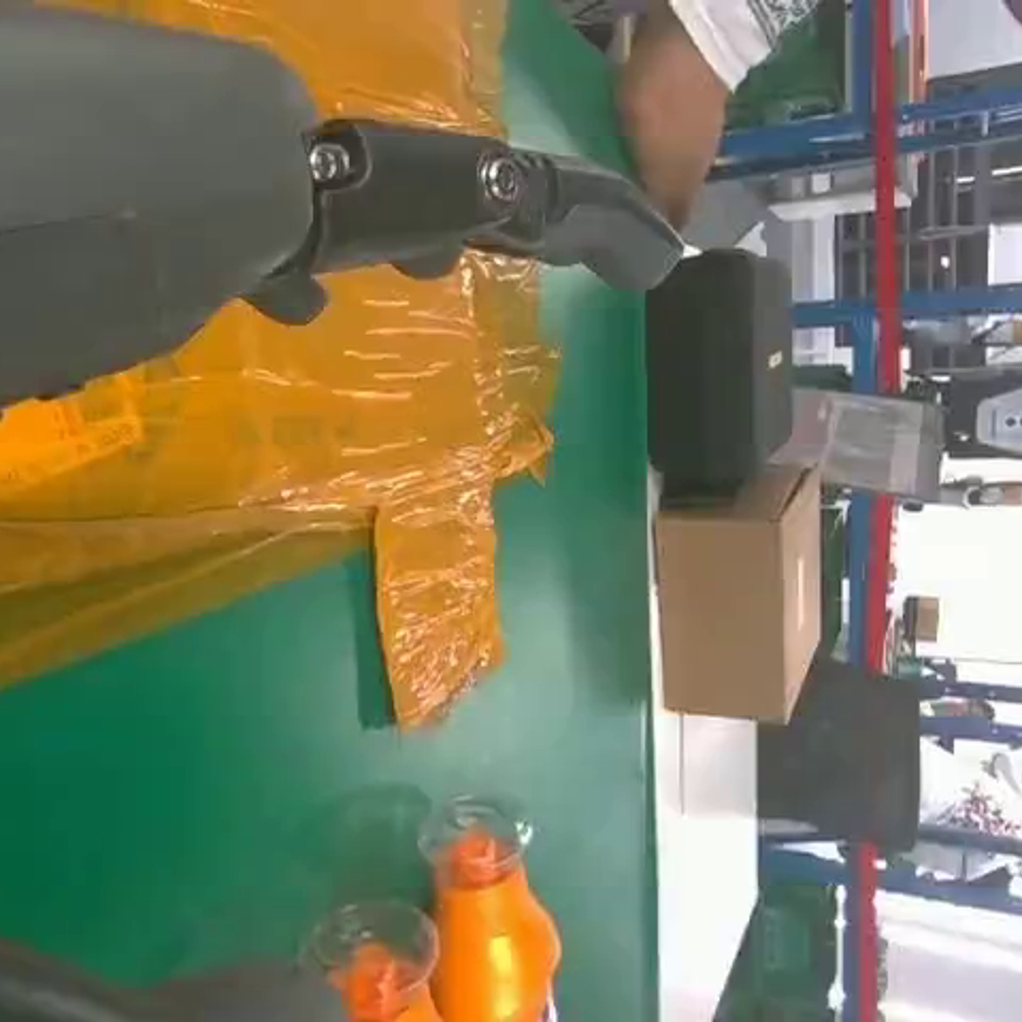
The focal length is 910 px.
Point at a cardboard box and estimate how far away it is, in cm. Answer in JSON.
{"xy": [739, 565], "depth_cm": 83.9}
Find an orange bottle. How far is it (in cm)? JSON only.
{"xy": [495, 925], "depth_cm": 47.2}
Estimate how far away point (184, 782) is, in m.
0.340
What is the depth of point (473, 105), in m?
0.569
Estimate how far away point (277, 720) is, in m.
0.387
